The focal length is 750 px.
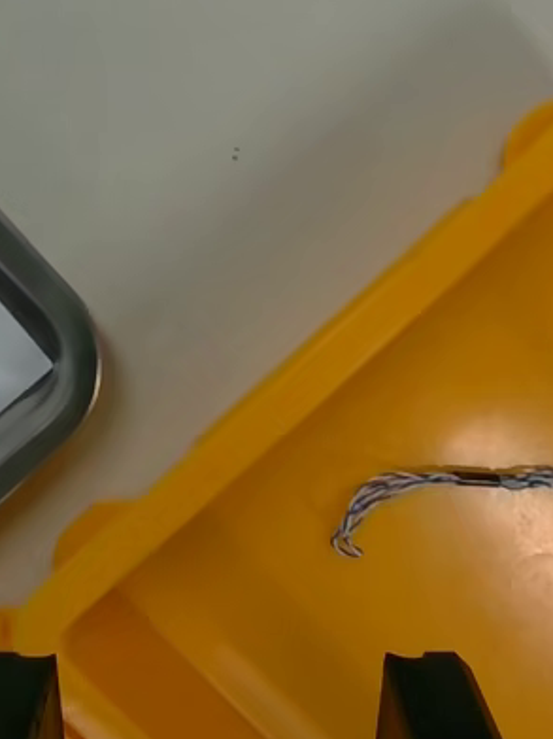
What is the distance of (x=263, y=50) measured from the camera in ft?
0.934

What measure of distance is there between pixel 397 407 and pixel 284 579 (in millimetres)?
87

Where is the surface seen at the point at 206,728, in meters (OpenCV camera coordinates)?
(-0.027, 0.139, 0.297)

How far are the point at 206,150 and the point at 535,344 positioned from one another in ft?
0.530

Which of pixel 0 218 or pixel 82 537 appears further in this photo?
pixel 82 537

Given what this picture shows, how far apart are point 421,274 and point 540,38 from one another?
0.454 feet

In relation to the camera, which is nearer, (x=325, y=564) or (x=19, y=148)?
(x=19, y=148)

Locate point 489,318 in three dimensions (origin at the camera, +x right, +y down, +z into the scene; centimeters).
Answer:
(8.9, -2.2, 32.0)

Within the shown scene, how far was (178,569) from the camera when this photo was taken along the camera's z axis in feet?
1.029

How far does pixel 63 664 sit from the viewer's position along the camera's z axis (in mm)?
245

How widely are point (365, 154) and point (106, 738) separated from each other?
23.3 centimetres

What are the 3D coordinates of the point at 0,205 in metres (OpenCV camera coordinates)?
(-0.106, -0.063, 0.277)

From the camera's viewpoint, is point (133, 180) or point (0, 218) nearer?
point (0, 218)

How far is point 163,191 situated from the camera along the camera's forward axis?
28.7cm

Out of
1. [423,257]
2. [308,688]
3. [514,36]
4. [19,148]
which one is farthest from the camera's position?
[308,688]

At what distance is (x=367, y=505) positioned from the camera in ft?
1.059

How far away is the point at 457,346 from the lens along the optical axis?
0.320m

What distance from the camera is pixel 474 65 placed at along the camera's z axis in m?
0.302

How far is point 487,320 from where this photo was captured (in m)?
0.320

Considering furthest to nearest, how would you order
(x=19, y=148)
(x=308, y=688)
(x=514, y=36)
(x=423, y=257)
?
(x=308, y=688), (x=514, y=36), (x=19, y=148), (x=423, y=257)

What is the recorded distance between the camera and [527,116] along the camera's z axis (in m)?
0.310

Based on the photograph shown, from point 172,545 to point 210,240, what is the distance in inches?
4.95

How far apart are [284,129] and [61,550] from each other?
0.190 m
